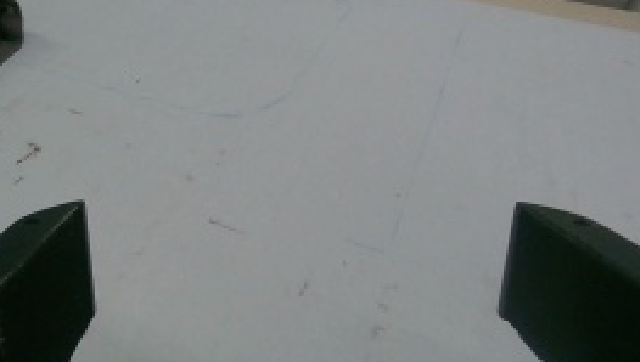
### is pixel x=473, y=8 nearer to camera compared to pixel x=324, y=295
No

### If I'm looking through this camera, how far away is pixel x=563, y=154?
Approx. 0.252 metres

### Camera distance of pixel x=222, y=188?
Approx. 0.213 metres

